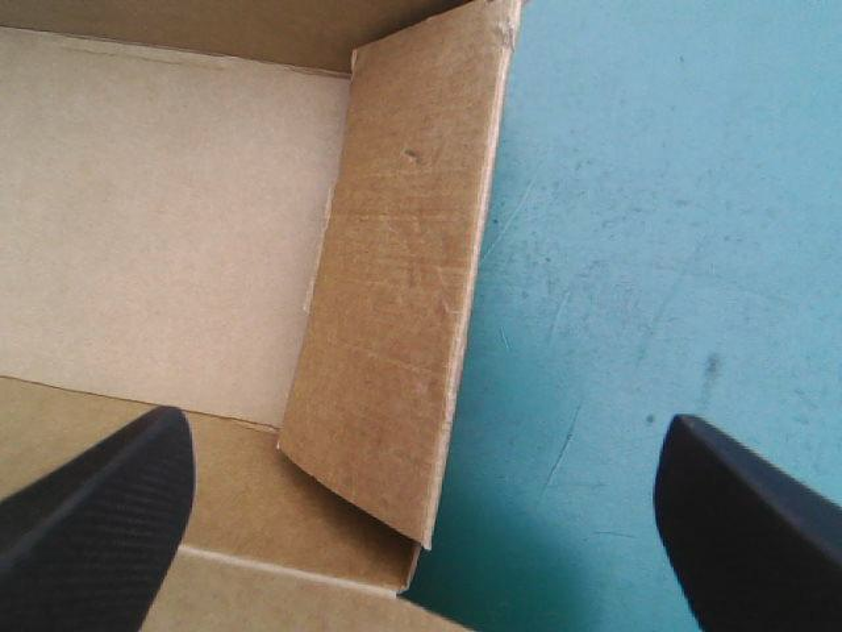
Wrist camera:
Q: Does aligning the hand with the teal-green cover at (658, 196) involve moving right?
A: Yes
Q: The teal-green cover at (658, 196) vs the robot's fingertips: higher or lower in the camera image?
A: Higher
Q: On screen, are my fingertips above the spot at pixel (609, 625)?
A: Yes
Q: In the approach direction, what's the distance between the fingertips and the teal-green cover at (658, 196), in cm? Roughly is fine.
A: 20 cm
